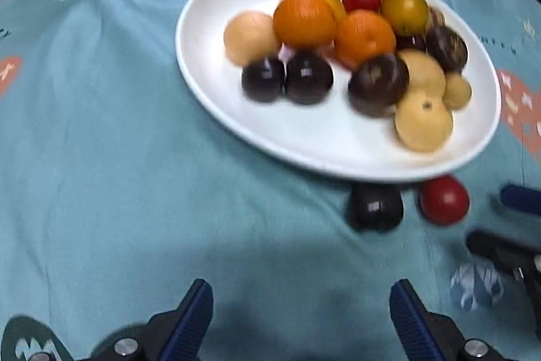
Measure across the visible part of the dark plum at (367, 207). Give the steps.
True size ≈ 3.3 cm
Opposite edges: (346, 206), (404, 209)
Apparent size = √((404 - 346)² + (209 - 206)²) = 58 px
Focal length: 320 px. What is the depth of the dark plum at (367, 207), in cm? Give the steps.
Distance = focal length × true size / apparent size = 320 × 3.3 / 58 = 18.2 cm
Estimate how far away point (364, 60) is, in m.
0.197
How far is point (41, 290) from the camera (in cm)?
13.9
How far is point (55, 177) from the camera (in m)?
0.166
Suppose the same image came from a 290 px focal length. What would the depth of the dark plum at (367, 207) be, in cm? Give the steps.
Distance = focal length × true size / apparent size = 290 × 3.3 / 58 = 16.5 cm
